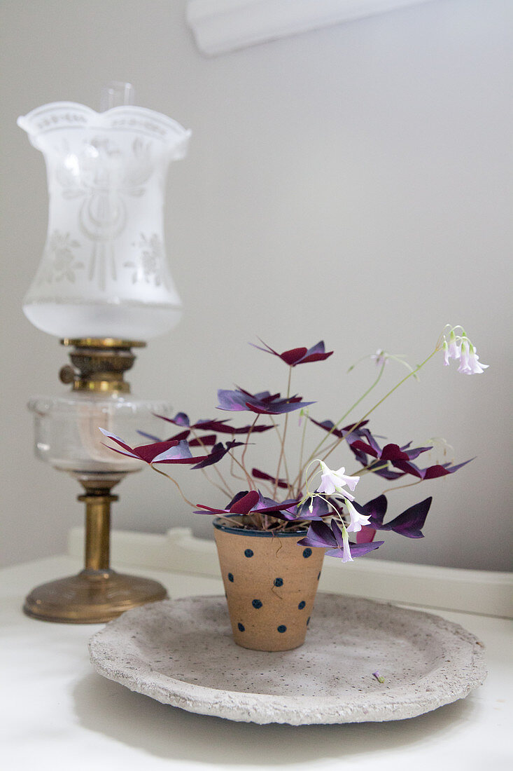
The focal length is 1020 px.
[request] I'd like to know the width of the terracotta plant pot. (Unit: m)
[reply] Approximately 0.11 metres
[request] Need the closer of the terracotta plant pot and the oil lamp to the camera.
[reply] The terracotta plant pot
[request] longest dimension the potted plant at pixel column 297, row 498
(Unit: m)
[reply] Approximately 0.29 metres
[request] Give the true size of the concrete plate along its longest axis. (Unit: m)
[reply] Approximately 0.32 metres
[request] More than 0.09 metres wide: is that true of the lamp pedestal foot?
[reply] Yep
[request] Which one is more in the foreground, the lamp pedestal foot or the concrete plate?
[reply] The concrete plate
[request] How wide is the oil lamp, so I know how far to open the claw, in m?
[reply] Approximately 0.16 metres
